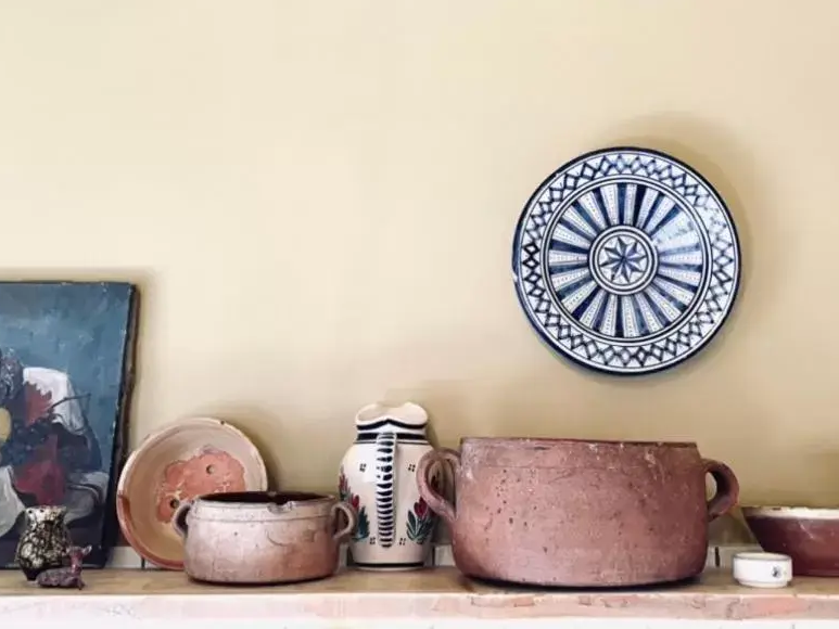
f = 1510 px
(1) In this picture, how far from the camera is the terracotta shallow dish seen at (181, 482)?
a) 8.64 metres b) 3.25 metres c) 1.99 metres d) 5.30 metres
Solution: c
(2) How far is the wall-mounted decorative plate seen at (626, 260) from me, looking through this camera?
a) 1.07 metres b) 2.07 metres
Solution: b
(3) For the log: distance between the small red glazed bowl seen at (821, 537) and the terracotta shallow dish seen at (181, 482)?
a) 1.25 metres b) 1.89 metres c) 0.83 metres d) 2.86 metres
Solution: c
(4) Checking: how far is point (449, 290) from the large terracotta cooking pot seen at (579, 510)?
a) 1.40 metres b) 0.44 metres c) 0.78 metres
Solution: b
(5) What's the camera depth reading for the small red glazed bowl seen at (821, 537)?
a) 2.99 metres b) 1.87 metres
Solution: b
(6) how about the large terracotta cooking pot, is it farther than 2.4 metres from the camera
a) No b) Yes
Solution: a
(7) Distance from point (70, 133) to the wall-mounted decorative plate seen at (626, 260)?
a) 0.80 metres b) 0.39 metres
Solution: a
